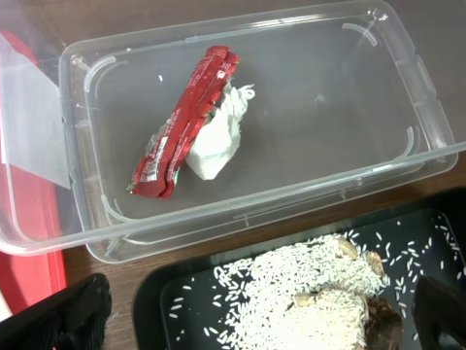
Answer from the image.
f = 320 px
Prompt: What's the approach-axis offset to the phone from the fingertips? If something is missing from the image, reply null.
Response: null

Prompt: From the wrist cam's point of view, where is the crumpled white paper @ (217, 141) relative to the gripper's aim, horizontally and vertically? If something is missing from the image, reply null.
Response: Left by 3.1 cm, then up by 0.0 cm

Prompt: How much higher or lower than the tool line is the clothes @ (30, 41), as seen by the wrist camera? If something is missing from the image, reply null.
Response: null

